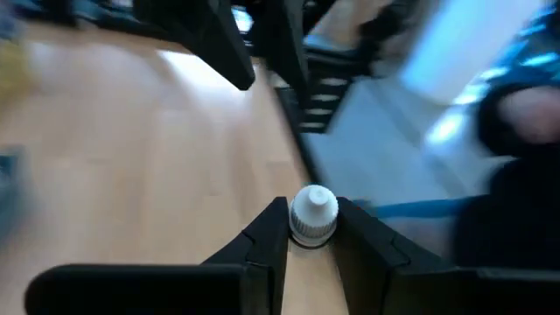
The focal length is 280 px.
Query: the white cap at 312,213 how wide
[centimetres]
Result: 1.5 cm
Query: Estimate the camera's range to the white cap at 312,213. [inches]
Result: 3.4 in
